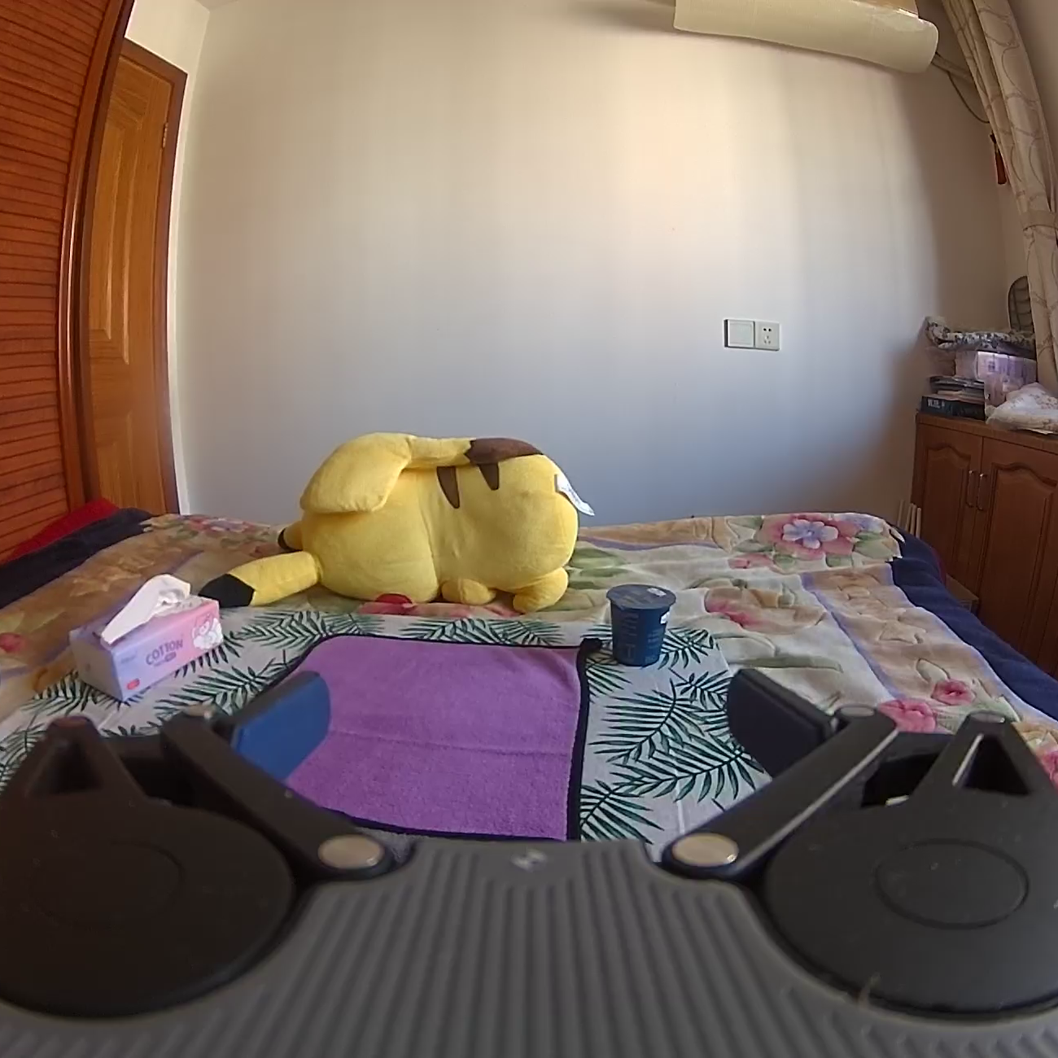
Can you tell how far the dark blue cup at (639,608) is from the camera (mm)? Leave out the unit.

564

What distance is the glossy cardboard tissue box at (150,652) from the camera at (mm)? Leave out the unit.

493

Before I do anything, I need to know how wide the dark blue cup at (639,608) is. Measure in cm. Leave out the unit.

5.3

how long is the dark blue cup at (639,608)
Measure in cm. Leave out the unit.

8.2

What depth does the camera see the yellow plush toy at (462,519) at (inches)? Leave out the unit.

30.8

